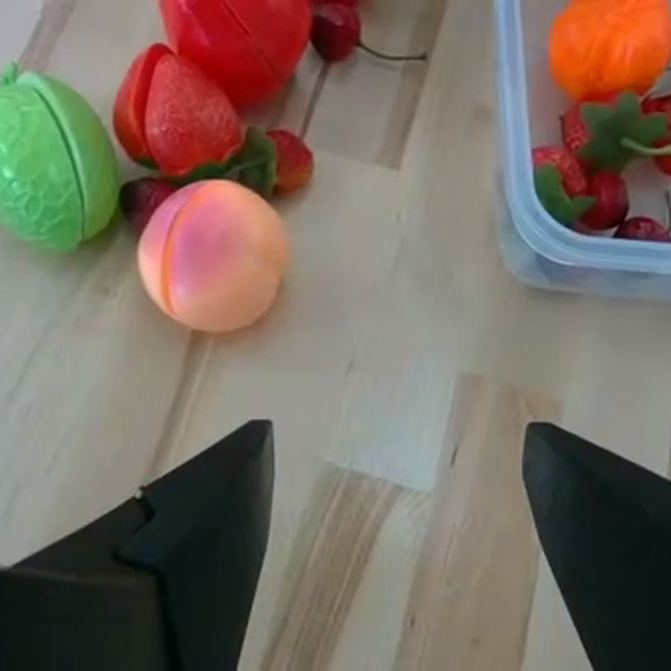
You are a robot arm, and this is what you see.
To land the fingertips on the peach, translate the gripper 5 cm to the left, 1 cm up and 10 cm forward.
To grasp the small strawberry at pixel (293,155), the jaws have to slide left.
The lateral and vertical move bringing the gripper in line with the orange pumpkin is 10 cm to the right and 9 cm up.
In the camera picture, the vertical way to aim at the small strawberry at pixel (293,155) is up.
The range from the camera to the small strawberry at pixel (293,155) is 24 cm.
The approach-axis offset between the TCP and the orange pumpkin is 17 cm.
